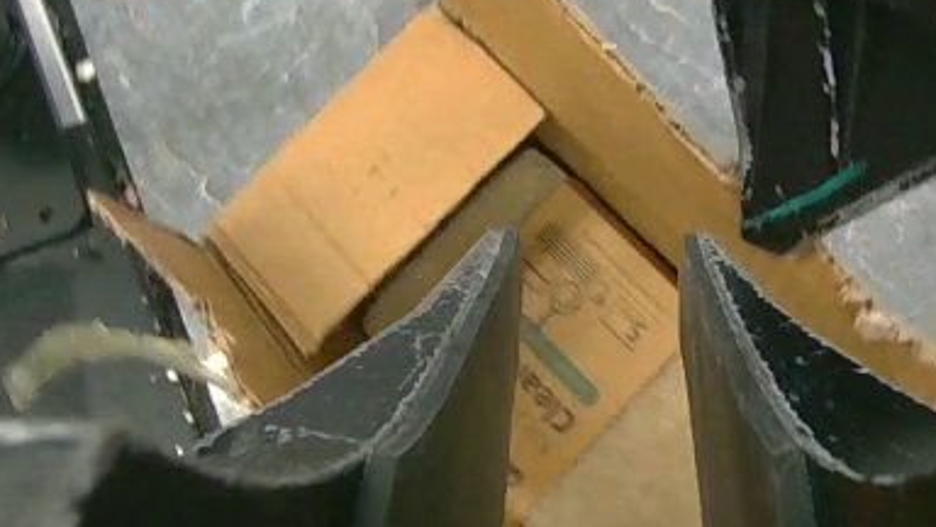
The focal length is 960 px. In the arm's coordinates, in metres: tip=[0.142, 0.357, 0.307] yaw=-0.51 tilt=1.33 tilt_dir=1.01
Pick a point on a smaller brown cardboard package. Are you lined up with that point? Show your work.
Smaller brown cardboard package: pixel (496, 115)
Spot straight below the gripper: (452, 473)
Offset right in the image ≈ -0.005 m, after correcting for the viewing angle (in raw pixels, the point is right of the landing spot)
Offset up in the image ≈ 0.090 m
Image right, in the arm's axes = (cos(yaw), sin(yaw)) = (cos(-0.51), sin(-0.51)) = (0.873, -0.488)
Image up, in the arm's axes = (-sin(yaw), cos(yaw)) = (0.488, 0.873)
Move = offset right * image right + offset up * image up = -0.005 * (0.873, -0.488) + 0.090 * (0.488, 0.873) = (0.040, 0.081) m
Goal = tip + move = (0.142, 0.357) + (0.040, 0.081) = (0.182, 0.438) m
Length of the move = sqrt(0.040^2 + 0.081^2) = 0.090 m
Lined up (within 0.02 m)? 0.090 >= 0.02, so no
